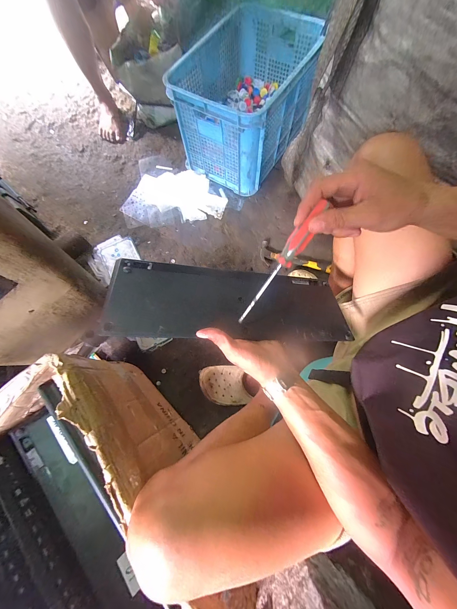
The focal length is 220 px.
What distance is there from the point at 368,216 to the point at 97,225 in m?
0.94

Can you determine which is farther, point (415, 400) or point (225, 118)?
point (225, 118)

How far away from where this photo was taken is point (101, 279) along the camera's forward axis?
77.9 centimetres

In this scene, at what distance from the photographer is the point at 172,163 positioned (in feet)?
3.16

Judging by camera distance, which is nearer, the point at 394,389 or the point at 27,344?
the point at 394,389

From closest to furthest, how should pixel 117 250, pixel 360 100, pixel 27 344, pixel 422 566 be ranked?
pixel 422 566 → pixel 360 100 → pixel 27 344 → pixel 117 250

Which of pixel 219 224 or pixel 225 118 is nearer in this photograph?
pixel 225 118

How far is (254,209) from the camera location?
0.88 m

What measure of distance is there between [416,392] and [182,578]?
0.32m

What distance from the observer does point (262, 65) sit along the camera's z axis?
87.3 centimetres

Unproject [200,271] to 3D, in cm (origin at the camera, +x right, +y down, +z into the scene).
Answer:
(-4.9, -5.7, 38.6)

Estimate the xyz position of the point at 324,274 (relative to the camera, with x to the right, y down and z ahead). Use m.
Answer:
(0.346, -0.109, 0.788)

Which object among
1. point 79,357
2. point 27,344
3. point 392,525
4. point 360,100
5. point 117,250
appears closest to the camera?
point 392,525

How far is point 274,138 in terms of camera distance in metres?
0.79

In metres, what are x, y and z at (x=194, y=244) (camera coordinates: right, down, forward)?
(-0.132, -0.232, 0.846)

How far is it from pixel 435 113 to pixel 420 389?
0.46m

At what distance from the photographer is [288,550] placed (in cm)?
25.0

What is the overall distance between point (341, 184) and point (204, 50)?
880 millimetres

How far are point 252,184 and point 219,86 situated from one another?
395mm

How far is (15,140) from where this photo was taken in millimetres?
947

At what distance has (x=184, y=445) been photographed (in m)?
0.46

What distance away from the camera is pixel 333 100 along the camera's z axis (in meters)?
0.55

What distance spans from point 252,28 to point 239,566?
135.9 cm
